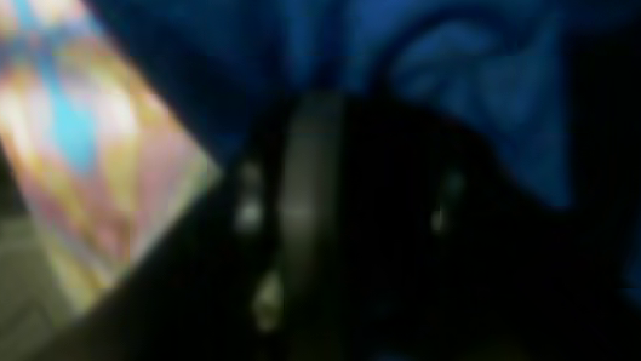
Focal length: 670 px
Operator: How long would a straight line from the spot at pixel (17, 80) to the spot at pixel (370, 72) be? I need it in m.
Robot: 0.077
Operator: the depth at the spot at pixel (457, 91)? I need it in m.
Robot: 0.116
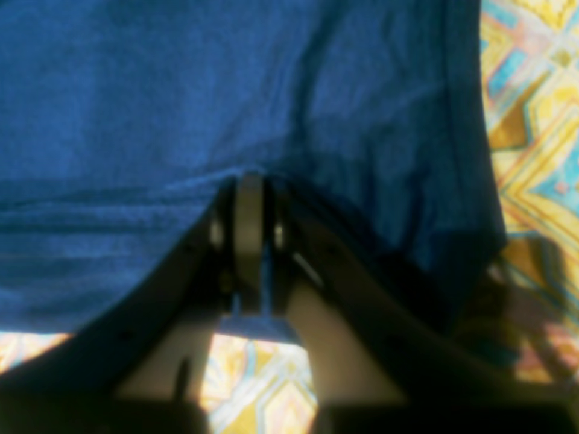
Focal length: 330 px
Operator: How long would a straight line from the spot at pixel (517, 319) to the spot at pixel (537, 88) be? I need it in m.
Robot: 0.099
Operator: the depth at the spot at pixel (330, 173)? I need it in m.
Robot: 0.169
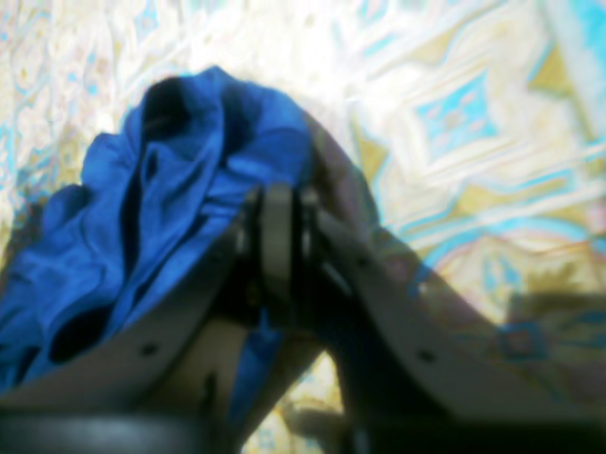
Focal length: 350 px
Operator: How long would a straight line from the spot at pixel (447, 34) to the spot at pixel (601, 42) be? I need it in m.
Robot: 0.053
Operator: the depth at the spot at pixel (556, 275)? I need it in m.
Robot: 0.125
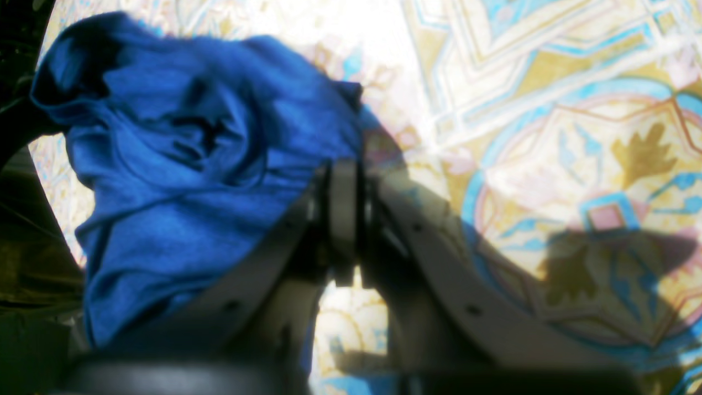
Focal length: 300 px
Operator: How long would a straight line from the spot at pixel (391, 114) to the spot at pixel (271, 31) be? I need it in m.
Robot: 0.106
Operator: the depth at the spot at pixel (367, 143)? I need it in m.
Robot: 0.138
